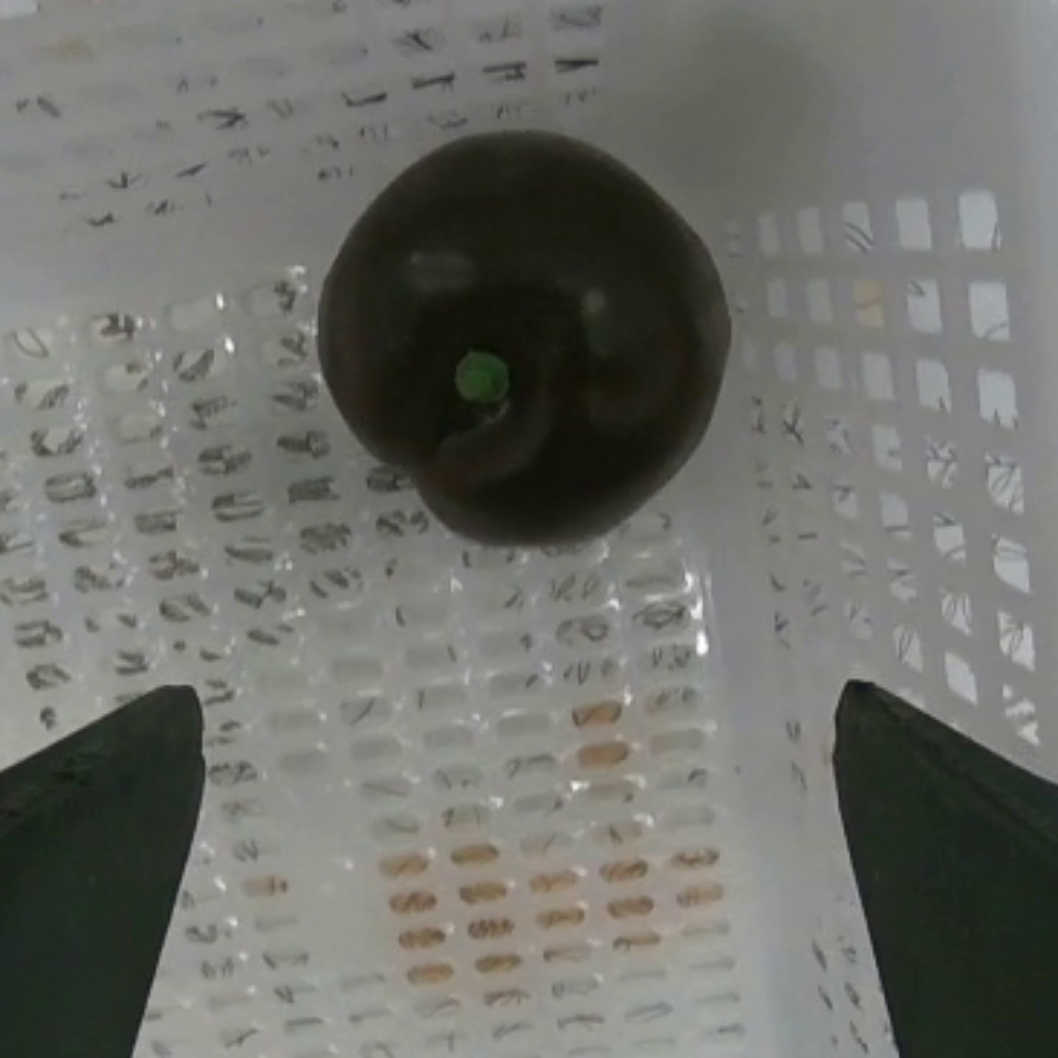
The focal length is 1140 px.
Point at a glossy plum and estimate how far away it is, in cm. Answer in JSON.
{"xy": [521, 336], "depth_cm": 15.6}
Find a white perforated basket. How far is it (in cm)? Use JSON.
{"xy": [1047, 299], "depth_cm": 12.0}
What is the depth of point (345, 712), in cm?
24.0
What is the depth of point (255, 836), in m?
0.249
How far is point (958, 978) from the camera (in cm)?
10.8
